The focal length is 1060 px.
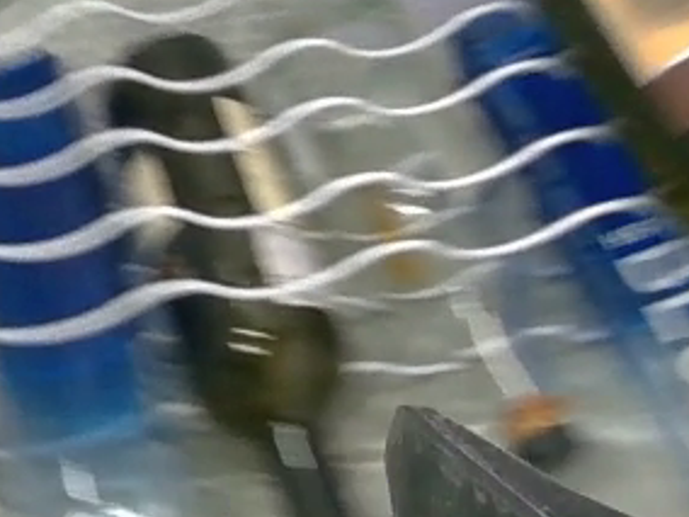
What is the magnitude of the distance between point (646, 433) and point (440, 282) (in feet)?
0.388

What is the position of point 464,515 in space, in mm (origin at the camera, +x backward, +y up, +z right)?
(-122, -29, 13)

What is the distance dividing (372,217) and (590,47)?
0.489 ft

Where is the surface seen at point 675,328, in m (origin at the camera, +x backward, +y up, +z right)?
(-0.487, -0.031, 0.136)

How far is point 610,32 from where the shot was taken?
0.452 m

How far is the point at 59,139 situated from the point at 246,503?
0.612 feet

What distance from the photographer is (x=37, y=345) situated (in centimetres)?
40.7

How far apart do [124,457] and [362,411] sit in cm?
14.5

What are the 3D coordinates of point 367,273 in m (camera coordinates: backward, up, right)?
(-0.556, -0.008, 0.009)

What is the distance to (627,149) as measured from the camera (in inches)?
18.13

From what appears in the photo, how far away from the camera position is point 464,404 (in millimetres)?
525

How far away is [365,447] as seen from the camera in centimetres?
50.3

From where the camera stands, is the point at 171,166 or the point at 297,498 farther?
the point at 171,166

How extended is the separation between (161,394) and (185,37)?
0.182m

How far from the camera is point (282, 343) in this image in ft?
1.456

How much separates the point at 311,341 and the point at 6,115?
173 millimetres

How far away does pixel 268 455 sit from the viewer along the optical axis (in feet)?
1.456

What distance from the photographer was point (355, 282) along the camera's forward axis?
552 mm

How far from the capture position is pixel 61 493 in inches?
15.48
